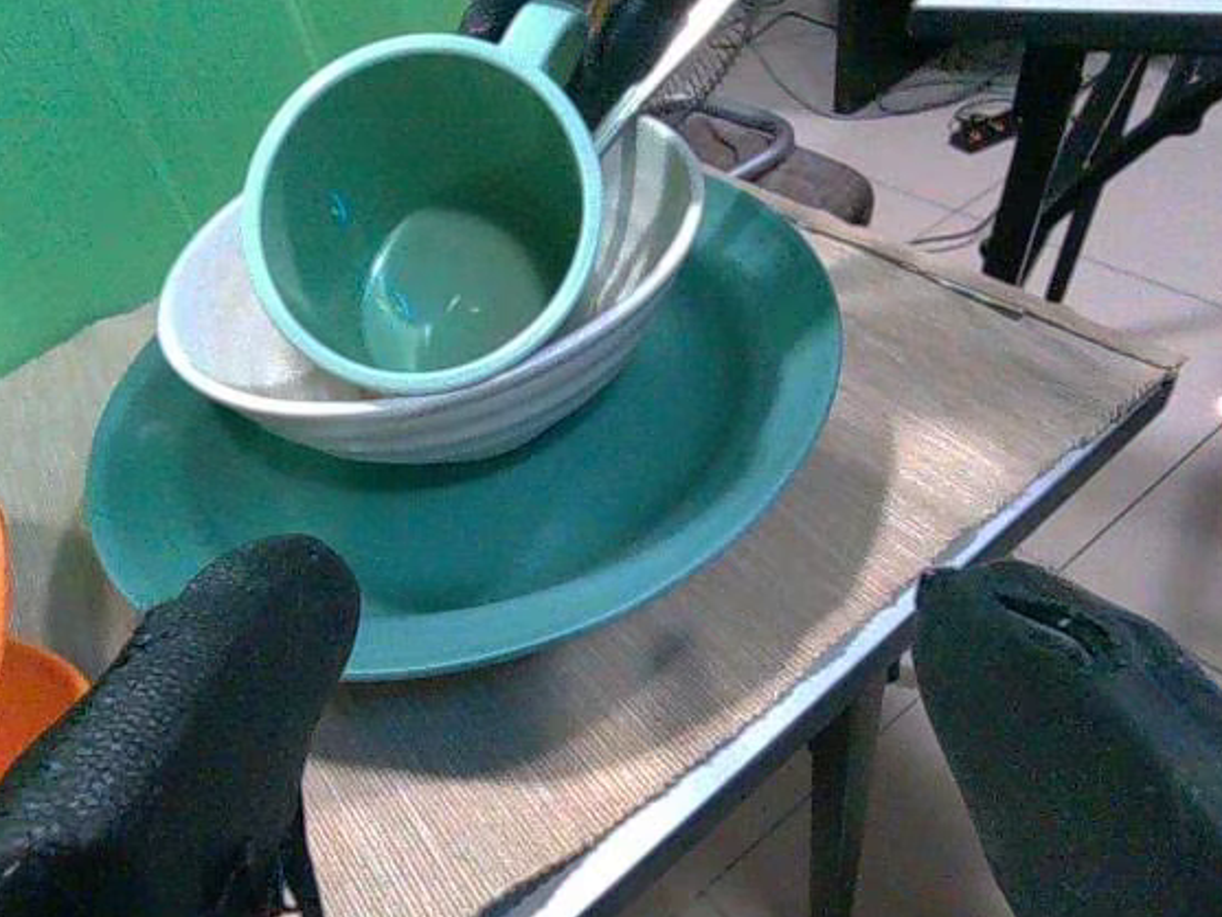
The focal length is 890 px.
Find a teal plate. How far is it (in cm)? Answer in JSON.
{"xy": [573, 505], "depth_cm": 25.2}
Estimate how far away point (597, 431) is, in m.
0.269
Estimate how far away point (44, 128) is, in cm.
33.3
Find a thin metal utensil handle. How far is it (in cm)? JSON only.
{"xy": [663, 66], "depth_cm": 23.3}
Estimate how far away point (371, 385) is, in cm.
20.3
